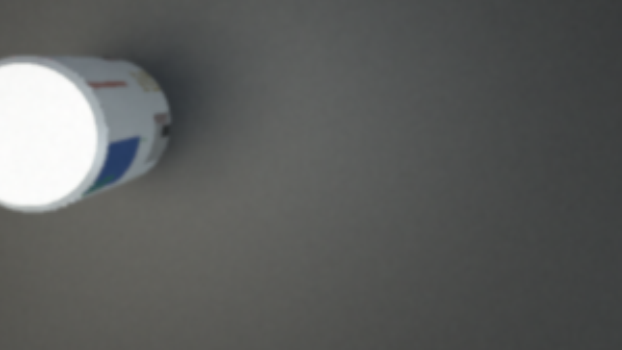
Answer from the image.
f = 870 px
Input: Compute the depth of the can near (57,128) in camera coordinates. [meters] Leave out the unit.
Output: 0.425
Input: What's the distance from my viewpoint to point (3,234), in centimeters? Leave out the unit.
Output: 55.3
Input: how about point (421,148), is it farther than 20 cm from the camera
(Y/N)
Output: Y
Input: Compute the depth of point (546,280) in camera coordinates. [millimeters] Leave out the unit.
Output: 513
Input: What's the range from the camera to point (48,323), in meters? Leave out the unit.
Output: 0.557
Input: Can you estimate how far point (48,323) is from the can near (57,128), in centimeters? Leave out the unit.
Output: 17.8
